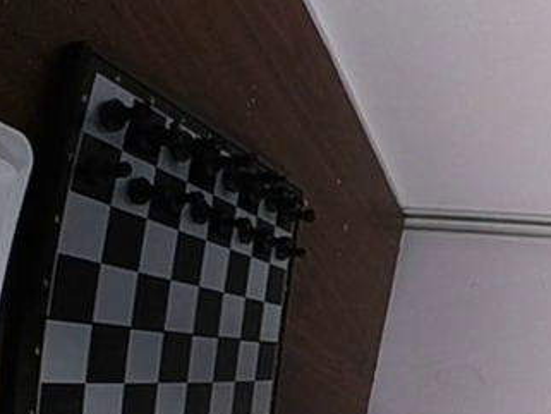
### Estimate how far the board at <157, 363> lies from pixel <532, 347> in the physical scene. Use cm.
about 63.3 centimeters

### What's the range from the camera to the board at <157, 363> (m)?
about 0.345 meters

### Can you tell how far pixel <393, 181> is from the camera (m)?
about 0.867 meters

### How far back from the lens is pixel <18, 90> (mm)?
about 270 millimeters

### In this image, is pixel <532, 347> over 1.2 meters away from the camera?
no

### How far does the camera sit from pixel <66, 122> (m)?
about 0.283 meters

